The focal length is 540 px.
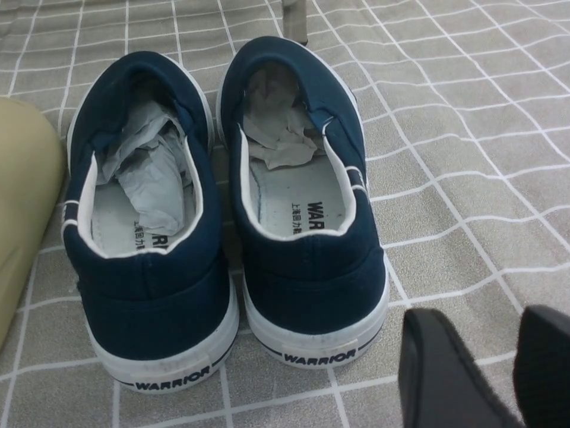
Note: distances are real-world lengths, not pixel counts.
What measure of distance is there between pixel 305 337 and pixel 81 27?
1.534 ft

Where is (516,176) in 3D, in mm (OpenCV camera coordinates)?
(148, -24, 354)

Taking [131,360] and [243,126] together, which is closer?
[131,360]

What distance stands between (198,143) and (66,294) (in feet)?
0.366

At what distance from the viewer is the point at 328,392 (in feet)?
0.808

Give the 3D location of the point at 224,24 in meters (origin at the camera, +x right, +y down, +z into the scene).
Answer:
(-0.062, -0.193, 0.548)

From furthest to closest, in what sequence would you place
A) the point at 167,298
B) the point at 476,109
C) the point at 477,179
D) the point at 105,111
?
the point at 476,109 > the point at 477,179 > the point at 105,111 > the point at 167,298

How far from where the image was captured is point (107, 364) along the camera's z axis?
0.239 meters

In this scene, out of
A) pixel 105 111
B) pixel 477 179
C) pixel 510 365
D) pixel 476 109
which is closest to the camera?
pixel 510 365

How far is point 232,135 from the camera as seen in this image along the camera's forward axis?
310mm

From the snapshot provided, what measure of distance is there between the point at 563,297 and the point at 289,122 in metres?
0.175

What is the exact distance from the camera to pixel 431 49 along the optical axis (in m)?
0.487

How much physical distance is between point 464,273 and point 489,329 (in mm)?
37

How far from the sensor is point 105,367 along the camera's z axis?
24.3 centimetres

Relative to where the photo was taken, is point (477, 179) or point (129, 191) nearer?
point (129, 191)

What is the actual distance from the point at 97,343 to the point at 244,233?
83 millimetres

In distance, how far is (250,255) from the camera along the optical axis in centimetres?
23.8

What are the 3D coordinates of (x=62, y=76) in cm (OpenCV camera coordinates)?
(-20.2, -12.5, 48.2)

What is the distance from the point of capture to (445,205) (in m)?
0.336

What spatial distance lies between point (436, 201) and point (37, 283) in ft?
0.794

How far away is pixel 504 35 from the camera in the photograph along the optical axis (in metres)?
0.500

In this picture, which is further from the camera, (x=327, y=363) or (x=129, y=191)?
(x=129, y=191)

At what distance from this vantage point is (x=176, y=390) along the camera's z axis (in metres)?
0.244
